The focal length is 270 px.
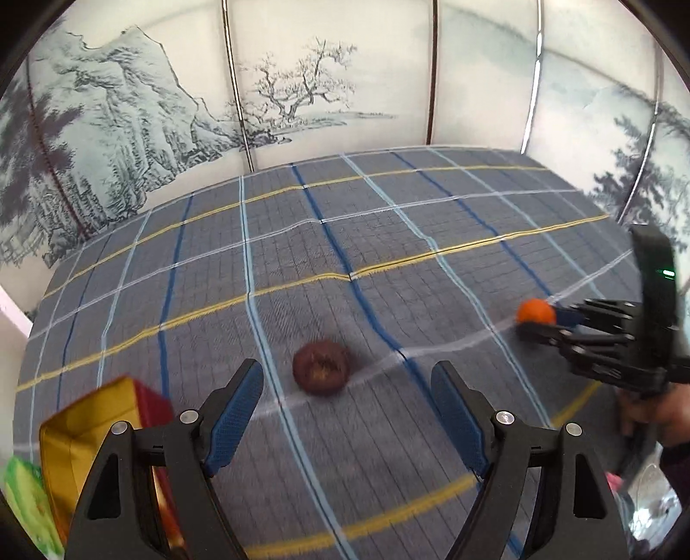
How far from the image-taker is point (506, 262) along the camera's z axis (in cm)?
27.7

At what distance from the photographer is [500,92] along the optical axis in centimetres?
56.1

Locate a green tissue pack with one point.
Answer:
[26, 508]

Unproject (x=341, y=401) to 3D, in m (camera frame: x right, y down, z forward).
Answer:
(-0.003, 0.082, 0.186)

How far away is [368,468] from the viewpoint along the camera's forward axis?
152mm

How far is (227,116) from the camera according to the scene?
1.483 feet

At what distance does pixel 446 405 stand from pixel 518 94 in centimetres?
103.4

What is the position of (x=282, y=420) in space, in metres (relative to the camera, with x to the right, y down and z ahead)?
(-0.047, 0.096, 0.177)

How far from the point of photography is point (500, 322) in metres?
0.22

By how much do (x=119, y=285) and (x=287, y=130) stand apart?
1.599ft

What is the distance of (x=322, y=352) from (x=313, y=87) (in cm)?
58.6

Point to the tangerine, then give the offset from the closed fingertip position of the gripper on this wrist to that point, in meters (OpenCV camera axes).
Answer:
(536, 311), offset (0.168, -0.017, 0.059)

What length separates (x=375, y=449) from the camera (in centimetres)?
16.1

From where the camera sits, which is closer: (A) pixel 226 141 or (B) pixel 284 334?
(B) pixel 284 334

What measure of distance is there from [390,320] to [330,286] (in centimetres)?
6.7

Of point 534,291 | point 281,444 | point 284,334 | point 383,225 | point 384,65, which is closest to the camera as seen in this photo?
point 281,444

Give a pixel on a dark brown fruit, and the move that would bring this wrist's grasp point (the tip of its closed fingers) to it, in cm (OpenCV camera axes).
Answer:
[321,366], offset (-1.6, 1.7, 4.6)

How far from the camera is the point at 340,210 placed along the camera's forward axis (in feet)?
1.15

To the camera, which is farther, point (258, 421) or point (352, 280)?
point (352, 280)

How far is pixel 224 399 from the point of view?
0.08 meters
